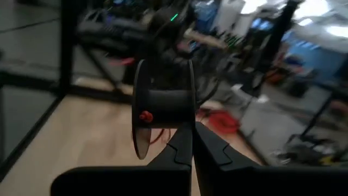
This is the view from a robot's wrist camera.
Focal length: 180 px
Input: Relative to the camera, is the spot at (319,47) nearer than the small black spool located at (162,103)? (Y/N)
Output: N
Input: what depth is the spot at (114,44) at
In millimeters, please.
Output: 1027 mm
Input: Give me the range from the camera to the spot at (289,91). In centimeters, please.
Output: 468.6 cm
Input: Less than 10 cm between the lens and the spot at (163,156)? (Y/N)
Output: Y
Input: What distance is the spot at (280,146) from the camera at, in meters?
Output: 2.458 m
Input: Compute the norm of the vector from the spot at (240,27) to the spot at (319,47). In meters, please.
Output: 2.010 m
